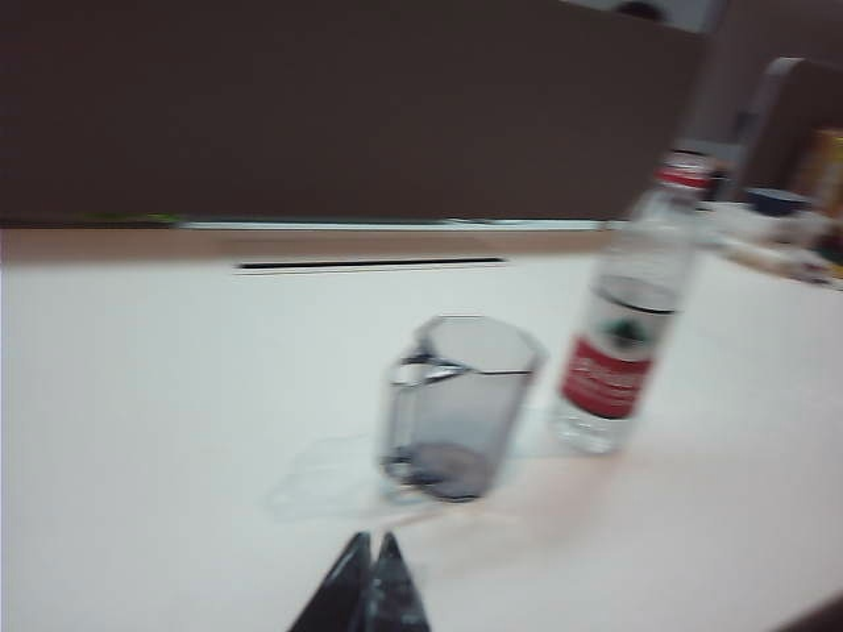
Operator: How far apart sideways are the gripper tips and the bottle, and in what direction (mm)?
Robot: right by 152 mm
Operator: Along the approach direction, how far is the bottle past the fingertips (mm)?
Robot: 315 mm
